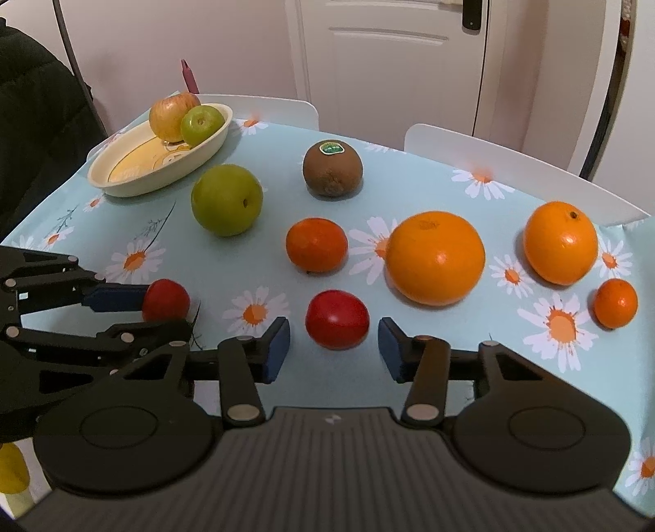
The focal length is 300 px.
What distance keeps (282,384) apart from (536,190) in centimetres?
26.4

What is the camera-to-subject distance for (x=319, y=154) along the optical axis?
9.36 inches

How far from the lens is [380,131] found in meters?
1.260

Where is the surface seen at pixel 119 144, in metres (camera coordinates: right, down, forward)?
(-0.301, -0.153, 0.341)

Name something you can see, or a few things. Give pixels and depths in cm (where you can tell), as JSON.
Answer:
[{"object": "big green apple", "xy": [226, 199], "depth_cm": 19.9}, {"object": "mandarin", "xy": [316, 244], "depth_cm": 18.2}, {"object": "kiwi", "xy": [333, 169], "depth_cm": 23.1}, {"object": "fruit", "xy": [168, 299], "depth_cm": 16.1}, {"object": "dark jacket", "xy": [37, 123]}]

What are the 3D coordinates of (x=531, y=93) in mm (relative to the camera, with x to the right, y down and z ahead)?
(690, -543, 776)

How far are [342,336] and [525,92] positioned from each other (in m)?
1.097

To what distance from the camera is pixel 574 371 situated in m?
0.132

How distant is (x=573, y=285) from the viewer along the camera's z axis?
0.173 metres

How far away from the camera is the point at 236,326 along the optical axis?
0.576ft

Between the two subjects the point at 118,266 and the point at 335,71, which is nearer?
the point at 118,266

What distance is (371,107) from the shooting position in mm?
1190

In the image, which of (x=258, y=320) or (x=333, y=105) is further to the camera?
(x=333, y=105)

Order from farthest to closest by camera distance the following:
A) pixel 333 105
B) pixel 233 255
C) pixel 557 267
pixel 333 105
pixel 233 255
pixel 557 267

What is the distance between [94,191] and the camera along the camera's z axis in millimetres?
317

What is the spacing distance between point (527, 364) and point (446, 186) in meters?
0.210

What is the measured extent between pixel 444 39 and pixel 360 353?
110.6 cm

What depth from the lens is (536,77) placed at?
723 mm
